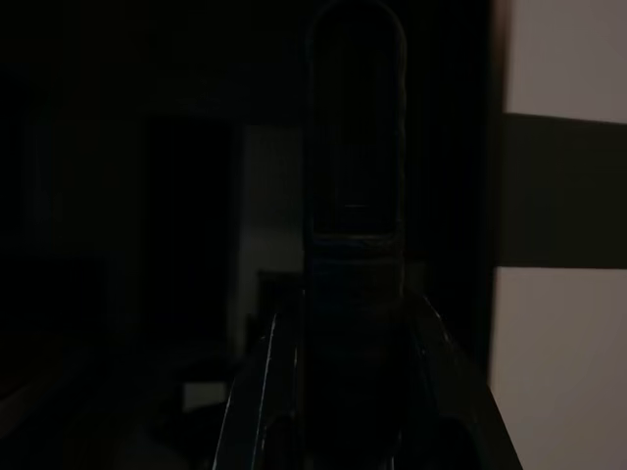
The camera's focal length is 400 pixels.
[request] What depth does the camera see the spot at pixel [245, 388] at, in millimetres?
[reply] It's roughly 67 millimetres from the lens.
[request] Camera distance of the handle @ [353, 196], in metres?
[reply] About 0.075 metres from the camera.
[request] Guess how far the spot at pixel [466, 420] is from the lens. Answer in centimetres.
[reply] About 6.1 centimetres from the camera.
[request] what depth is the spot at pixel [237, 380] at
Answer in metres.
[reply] Depth: 0.068 metres.
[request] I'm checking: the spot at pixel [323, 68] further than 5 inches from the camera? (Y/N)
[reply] N.
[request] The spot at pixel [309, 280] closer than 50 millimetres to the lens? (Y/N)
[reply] N.
